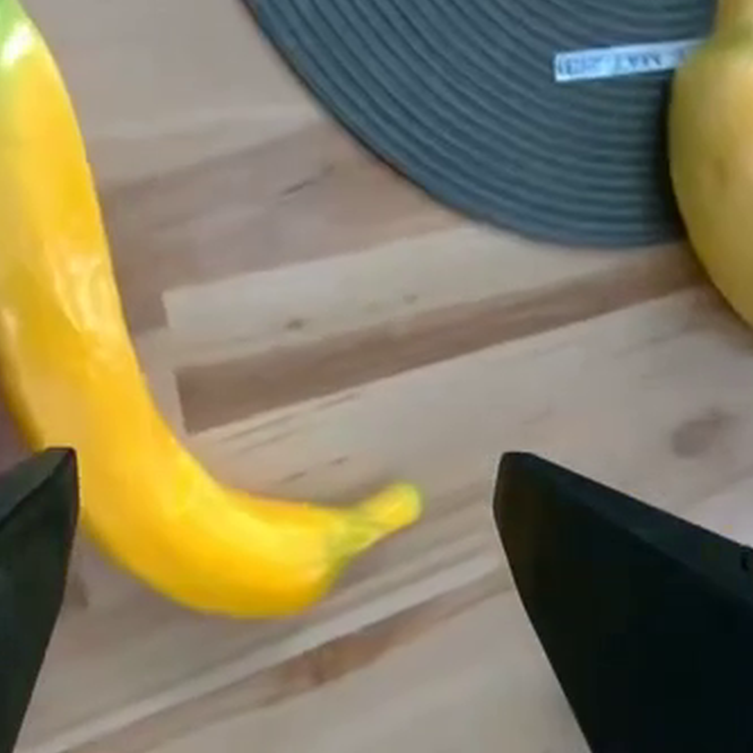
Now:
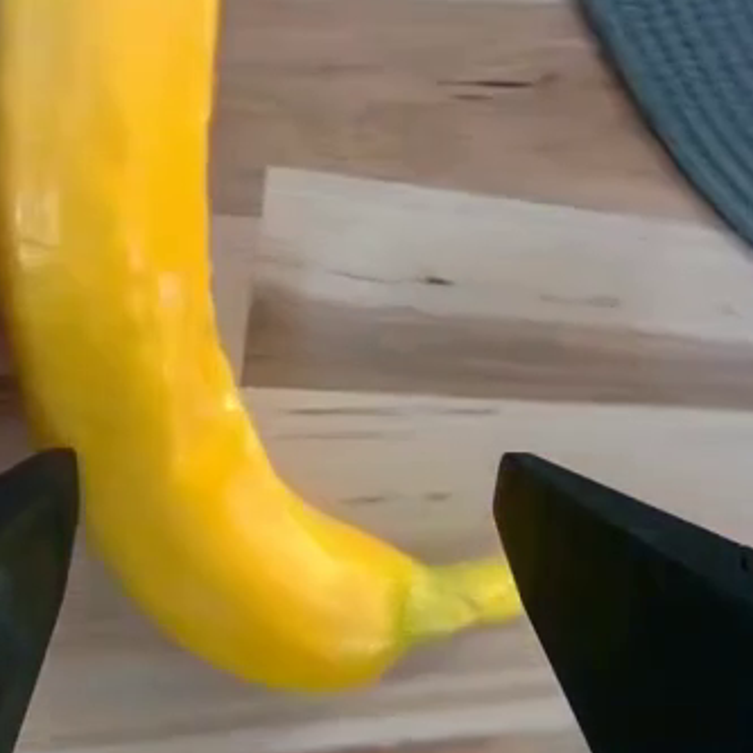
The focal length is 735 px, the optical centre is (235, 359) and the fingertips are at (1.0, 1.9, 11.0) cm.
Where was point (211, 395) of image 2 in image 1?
[167, 455]
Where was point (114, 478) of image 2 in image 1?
[112, 513]
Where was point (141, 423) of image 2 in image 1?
[126, 479]
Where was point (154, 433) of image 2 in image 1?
[138, 486]
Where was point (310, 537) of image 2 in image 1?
[257, 519]
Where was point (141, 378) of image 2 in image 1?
[118, 452]
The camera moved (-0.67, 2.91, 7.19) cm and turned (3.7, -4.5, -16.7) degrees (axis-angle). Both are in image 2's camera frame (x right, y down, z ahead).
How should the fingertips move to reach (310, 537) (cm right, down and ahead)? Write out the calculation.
In image 1: (257, 519)
Lens distortion: small
With the camera's turn undone = (257, 519) rotated by (-3.7, 4.5, 16.7) degrees = (260, 577)
Shift in x = 260 - 310 = -50 px
Pixels from centre = 260 - 235 = 25 px
Depth = (focal length * move right - pixels from centre * move ahead) / shift = (735 * (-0.67) - 25 * 7.19) / (-50) = (-492.45 - 179.75) / (-50) = -672.2 / (-50) = 13.4 cm
Right of the camera = (x - centre x) * depth / focal length = (310 - 235) * 13.4 / 735 = 1.4 cm
Down from the camera = (y - centre y) * depth / focal length = (537 - 359) * 13.4 / 735 = 3.2 cm
Offset = (right, down, depth) - fingertips = (1.4, 3.2, 13.4) - (1.0, 1.9, 11.0) = (0.4, 1.3, 2.4) cm
Would the fingertips close on that exact spot? no
